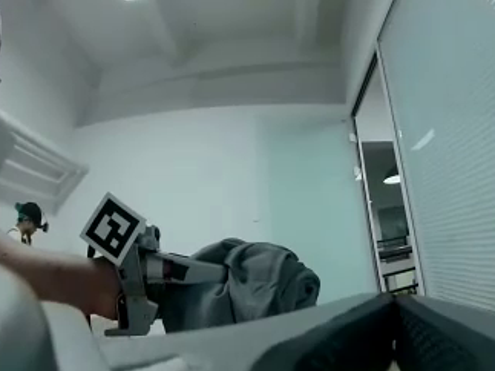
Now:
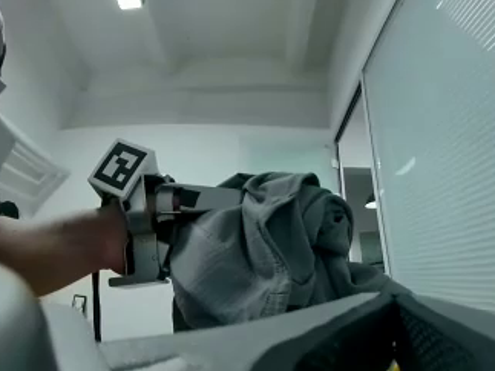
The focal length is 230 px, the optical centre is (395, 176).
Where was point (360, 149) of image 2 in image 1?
[378, 123]
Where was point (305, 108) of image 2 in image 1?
[319, 83]
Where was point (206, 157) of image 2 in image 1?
[218, 143]
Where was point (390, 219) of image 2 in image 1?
[413, 192]
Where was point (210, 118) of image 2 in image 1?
[223, 101]
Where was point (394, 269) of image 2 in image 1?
[420, 241]
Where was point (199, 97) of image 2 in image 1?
[211, 81]
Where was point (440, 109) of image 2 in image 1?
[465, 71]
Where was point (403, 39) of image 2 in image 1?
[420, 3]
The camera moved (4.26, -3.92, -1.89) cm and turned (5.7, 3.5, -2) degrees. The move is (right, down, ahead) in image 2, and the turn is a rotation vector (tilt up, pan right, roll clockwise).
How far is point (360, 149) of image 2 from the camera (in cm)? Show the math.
Same point in image 1: (378, 123)
Lens distortion: small
Corrected for the turn = (378, 123) rotated by (-5.7, -3.5, 2) degrees = (366, 146)
Shift in x = 366 - 360 = 6 px, too small to triangulate
Estimated depth ≈ 254.2 cm
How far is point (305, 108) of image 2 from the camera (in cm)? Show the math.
Same point in image 1: (319, 83)
Lens distortion: too large to triangulate
Estimated depth ≈ 246.8 cm
